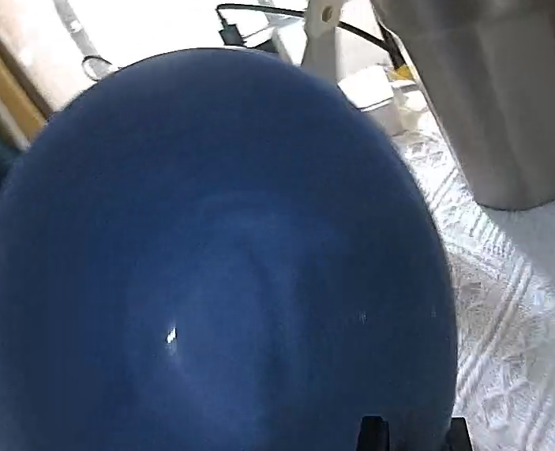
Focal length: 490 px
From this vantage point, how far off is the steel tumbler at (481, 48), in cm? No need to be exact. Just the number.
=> 16
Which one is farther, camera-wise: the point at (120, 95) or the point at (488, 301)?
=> point at (488, 301)
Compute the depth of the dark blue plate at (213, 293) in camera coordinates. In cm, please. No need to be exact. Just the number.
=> 17
